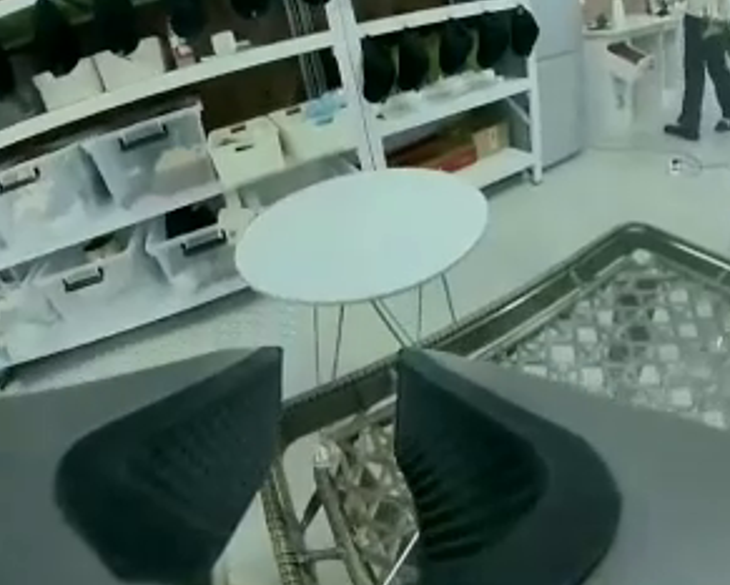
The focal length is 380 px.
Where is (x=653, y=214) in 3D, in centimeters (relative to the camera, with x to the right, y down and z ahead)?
(133.2, -27.0, 150.8)

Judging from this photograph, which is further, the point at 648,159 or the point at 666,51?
the point at 666,51

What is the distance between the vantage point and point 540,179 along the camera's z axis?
6.415 feet

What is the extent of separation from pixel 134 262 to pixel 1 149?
0.925 m

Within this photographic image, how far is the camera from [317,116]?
1.192m

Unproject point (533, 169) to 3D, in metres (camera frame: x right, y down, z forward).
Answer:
(0.947, -0.635, 1.937)

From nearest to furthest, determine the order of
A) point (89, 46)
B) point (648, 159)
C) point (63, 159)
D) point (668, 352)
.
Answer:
1. point (668, 352)
2. point (63, 159)
3. point (89, 46)
4. point (648, 159)

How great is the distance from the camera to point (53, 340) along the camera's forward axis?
1.351 meters

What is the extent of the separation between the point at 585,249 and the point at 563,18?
183.2 centimetres

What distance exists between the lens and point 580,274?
1.658 feet

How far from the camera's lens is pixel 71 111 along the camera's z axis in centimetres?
96.1

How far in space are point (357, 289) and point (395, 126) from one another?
44.83 inches

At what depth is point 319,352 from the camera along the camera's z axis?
54.59 inches

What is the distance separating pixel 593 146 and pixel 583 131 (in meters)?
0.205

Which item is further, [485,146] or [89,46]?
[485,146]

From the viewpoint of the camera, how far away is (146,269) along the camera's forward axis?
1.433 metres

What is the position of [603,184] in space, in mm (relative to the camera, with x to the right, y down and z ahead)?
(1290, -502, 1805)

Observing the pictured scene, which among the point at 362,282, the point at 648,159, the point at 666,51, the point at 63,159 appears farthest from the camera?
the point at 666,51

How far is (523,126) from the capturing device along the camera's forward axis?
1848 millimetres

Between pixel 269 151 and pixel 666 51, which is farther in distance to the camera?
pixel 666 51

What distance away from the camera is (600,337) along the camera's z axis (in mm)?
426

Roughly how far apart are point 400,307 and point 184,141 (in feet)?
3.257

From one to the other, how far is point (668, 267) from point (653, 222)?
4.431 feet
